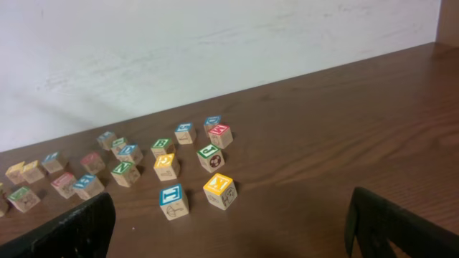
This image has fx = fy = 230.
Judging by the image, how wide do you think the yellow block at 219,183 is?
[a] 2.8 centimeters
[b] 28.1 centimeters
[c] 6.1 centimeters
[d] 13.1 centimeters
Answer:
[a] 2.8 centimeters
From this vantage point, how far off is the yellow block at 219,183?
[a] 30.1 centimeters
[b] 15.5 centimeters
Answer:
[a] 30.1 centimeters
